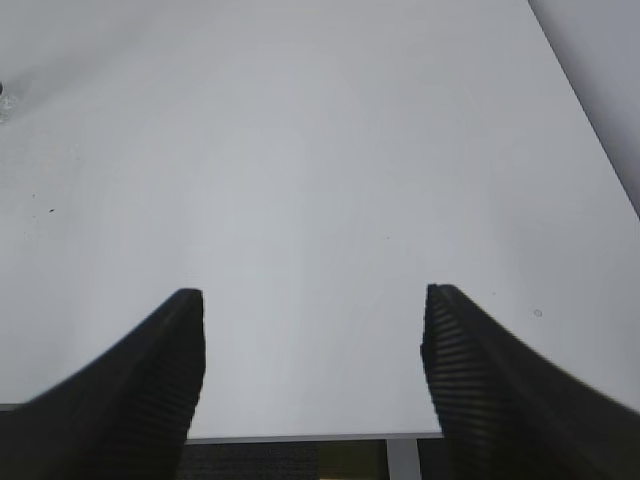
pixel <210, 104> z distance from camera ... 504 millimeters
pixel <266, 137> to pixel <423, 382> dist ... 268 millimeters
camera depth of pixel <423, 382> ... 342 millimeters
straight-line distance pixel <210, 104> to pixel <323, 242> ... 203 millimeters
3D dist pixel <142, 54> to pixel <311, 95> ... 198 millimeters
